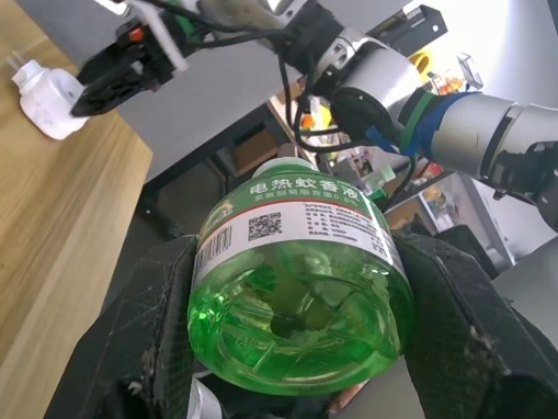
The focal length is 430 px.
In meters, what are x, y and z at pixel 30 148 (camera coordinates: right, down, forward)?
(-0.231, -0.056, 0.390)

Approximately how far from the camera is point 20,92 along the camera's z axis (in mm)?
393

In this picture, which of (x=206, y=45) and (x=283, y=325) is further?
(x=206, y=45)

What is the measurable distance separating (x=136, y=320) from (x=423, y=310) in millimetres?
49

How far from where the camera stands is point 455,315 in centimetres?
6.7

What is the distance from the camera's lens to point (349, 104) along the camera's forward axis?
14.63 inches

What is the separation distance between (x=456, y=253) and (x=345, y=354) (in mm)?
28

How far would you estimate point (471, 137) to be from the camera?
12.98 inches

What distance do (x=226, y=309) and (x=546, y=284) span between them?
22.3cm

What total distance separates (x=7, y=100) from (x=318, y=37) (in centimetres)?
29.1

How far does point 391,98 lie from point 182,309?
0.32m

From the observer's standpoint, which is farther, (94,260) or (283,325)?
(94,260)

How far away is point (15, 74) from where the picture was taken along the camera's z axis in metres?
0.42

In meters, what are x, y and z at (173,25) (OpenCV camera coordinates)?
(-0.089, -0.155, 0.362)

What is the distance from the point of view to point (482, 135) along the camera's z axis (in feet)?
1.07

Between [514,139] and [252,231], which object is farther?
[514,139]

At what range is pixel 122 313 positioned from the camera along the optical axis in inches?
2.60

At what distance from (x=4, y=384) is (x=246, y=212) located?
266mm

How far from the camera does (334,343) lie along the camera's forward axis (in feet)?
0.27

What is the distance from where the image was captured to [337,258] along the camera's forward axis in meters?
0.07

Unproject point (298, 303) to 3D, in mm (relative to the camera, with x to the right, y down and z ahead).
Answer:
(3, 16, 77)
